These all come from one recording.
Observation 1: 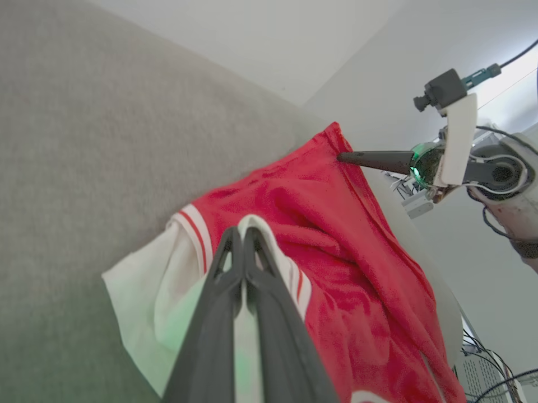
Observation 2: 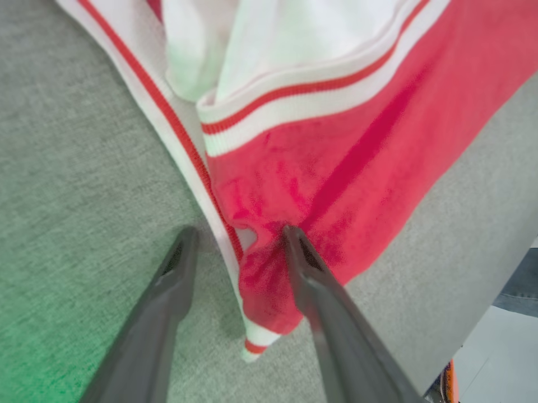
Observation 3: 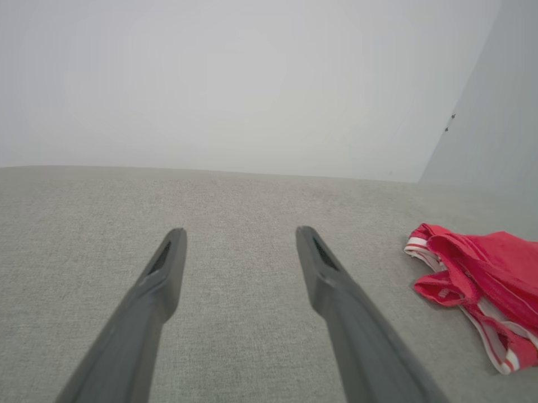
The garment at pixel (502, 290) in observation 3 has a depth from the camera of 25.9cm.
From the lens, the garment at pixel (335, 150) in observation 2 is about 12.1cm away.
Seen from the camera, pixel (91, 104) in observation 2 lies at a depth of 8.2cm.
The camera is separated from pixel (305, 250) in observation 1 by 25.7cm.
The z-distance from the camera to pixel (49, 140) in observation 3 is 51.6cm.
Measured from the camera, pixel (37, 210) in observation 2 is 7.7cm away.
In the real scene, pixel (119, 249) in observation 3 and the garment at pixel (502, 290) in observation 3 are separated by 36.2cm, point to point.
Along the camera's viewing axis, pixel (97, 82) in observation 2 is 8.2cm out.
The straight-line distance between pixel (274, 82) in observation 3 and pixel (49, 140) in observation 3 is 48.6cm.
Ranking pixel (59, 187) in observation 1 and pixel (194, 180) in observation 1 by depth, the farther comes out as pixel (194, 180) in observation 1.
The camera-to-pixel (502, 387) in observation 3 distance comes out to 23.4cm.
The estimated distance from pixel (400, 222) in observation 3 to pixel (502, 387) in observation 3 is 20.9cm.
